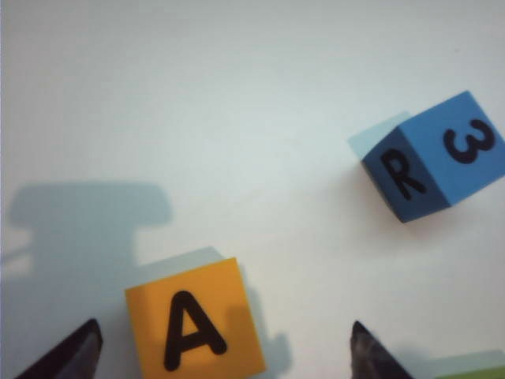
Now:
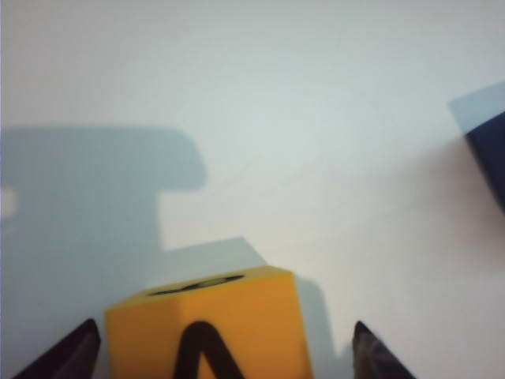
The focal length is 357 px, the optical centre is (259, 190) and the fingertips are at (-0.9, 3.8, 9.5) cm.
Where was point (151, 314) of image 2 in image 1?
[152, 289]
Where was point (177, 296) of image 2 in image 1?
[167, 278]
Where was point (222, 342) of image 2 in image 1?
[196, 301]
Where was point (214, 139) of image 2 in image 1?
[183, 181]
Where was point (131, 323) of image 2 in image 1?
[141, 295]
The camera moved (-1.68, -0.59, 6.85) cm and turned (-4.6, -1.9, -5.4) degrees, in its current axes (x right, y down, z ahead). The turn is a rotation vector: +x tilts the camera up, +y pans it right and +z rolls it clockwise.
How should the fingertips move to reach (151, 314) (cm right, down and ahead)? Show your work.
In image 1: (152, 289)
Lens distortion: small
Without the rotation = (152, 289) rotated by (4.6, 1.9, 5.4) degrees = (159, 248)
Disparity in y = 248 - 314 = -66 px
Pixels from centre = 248 - 190 = 58 px
Depth = (focal length · move down - pixels from centre · move ahead) / disparity = (357 · (-0.59) - 58 · 6.85) / (-66) = (-210.63 - 397.3) / (-66) = -607.93 / (-66) = 9.2 cm
Right of the camera = (x - centre x) · depth / focal length = (151 - 259) · 9.2 / 357 = -2.8 cm
Down from the camera = (y - centre y) · depth / focal length = (314 - 190) · 9.2 / 357 = 3.2 cm
From the fingertips = (right, down, depth) - fingertips = (-2.8, 3.2, 9.2) - (-0.9, 3.8, 9.5) = (-1.9, -0.6, -0.3) cm
Between the fingers? yes
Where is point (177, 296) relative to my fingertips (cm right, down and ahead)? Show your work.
In image 1: (167, 278)
Lens distortion: small
Without the rotation = (167, 278) rotated by (4.6, 1.9, 5.4) degrees = (174, 239)
Disparity in y = 239 - 296 = -57 px
Pixels from centre = 239 - 190 = 49 px
Depth = (focal length · move down - pixels from centre · move ahead) / disparity = (357 · (-0.59) - 49 · 6.85) / (-57) = (-210.63 - 335.65) / (-57) = -546.28 / (-57) = 9.6 cm
Right of the camera = (x - centre x) · depth / focal length = (177 - 259) · 9.6 / 357 = -2.2 cm
Down from the camera = (y - centre y) · depth / focal length = (296 - 190) · 9.6 / 357 = 2.9 cm
From the fingertips = (right, down, depth) - fingertips = (-2.2, 2.9, 9.6) - (-0.9, 3.8, 9.5) = (-1.3, -0.9, 0.1) cm
Between the fingers? maybe
